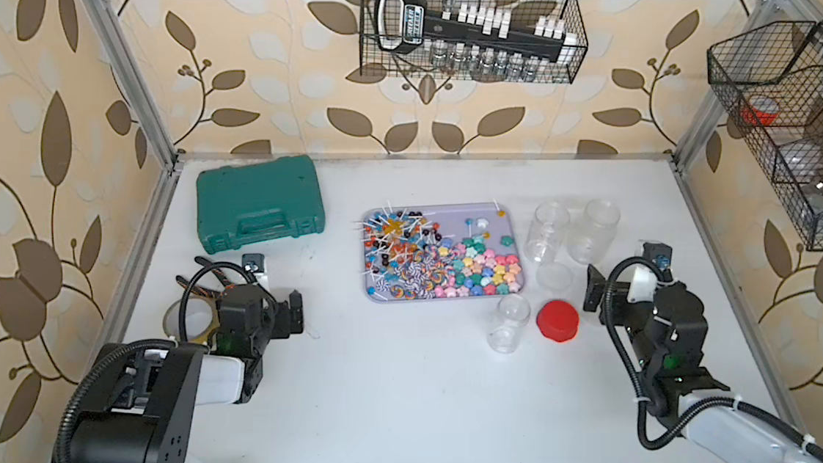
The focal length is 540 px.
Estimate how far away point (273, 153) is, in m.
1.255
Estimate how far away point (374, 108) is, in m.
1.159
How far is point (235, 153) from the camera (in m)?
1.255
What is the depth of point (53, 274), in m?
0.889
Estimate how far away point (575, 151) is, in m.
1.257
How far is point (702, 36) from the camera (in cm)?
101.6
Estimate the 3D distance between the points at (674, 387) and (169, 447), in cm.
56.0
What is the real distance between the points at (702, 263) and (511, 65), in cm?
56.2
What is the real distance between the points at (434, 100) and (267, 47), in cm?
35.7
